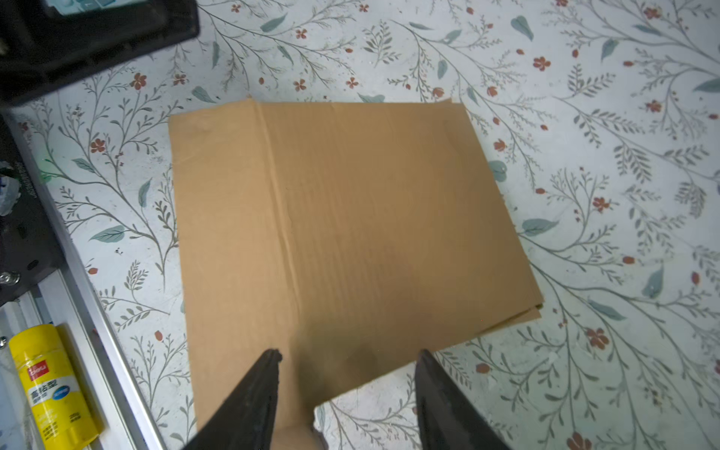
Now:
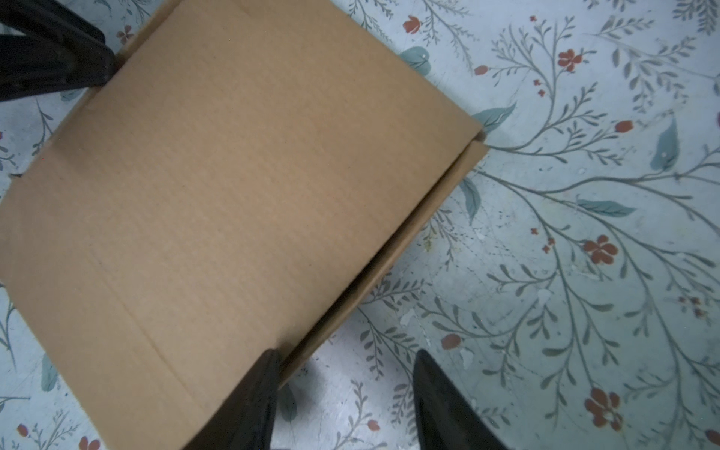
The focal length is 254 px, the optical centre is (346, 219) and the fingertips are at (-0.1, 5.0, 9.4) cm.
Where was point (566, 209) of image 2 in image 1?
[579, 302]
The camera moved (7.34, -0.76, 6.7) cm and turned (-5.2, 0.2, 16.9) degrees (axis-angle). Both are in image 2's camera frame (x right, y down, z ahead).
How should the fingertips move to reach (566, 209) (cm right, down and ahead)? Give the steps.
In image 1: (579, 302)
Lens distortion: small
With the camera's turn undone = (579, 302) rotated by (5.2, -0.2, -16.9) degrees = (585, 208)
Disparity in x = 585 - 566 = 19 px
Pixels from centre = 585 - 346 = 239 px
Depth = (focal length · move right - pixels from centre · move ahead) / disparity = (254 · 7.34 - 239 · 6.7) / 19 = (1864.36 - 1601.3) / 19 = 263.06 / 19 = 13.8 cm
Right of the camera = (x - centre x) · depth / focal length = (566 - 346) · 13.8 / 254 = 12.0 cm
Down from the camera = (y - centre y) · depth / focal length = (209 - 219) · 13.8 / 254 = -0.5 cm
From the fingertips = (right, down, depth) - fingertips = (12.0, -0.5, 13.8) - (-0.1, 5.0, 9.4) = (12.1, -5.5, 4.4) cm
Would closing now pinch that exact spot? no
